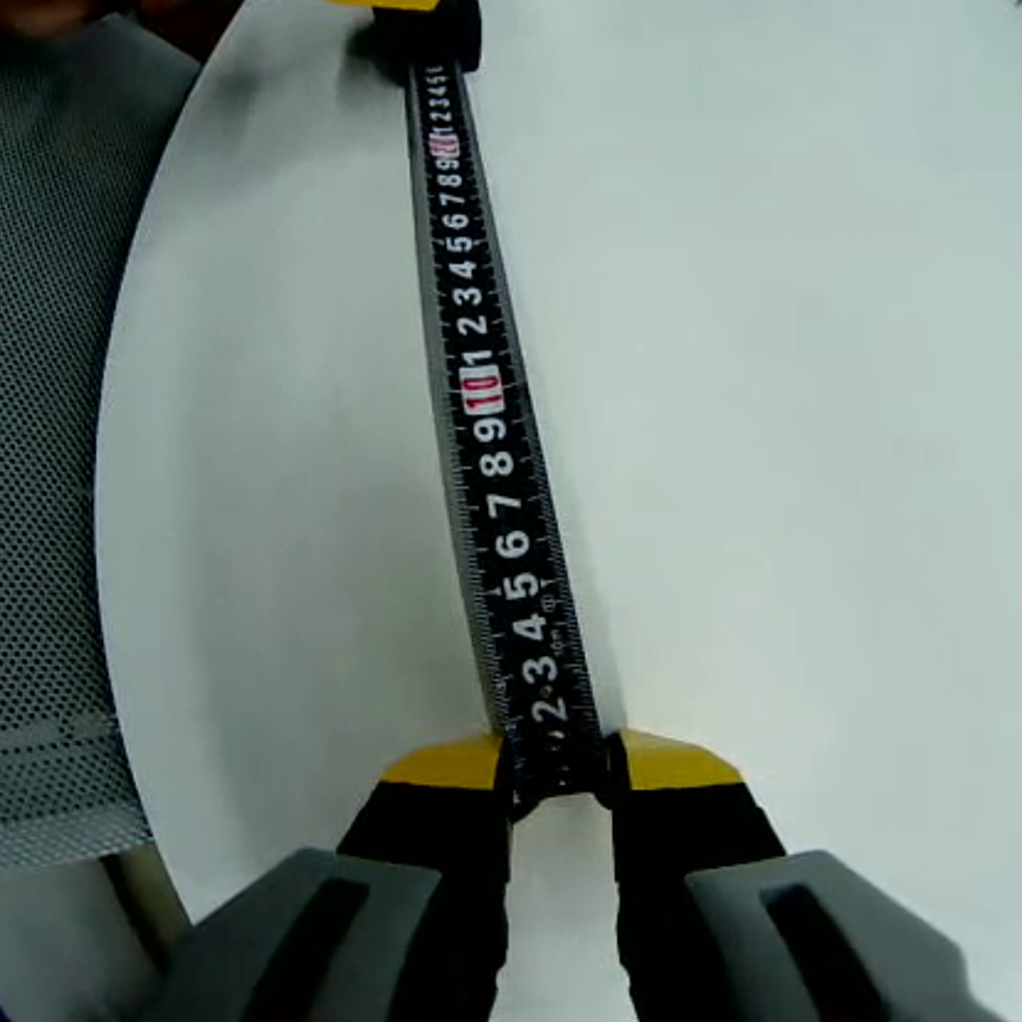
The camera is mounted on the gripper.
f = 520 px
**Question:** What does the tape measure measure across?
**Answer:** about 23 millimetres

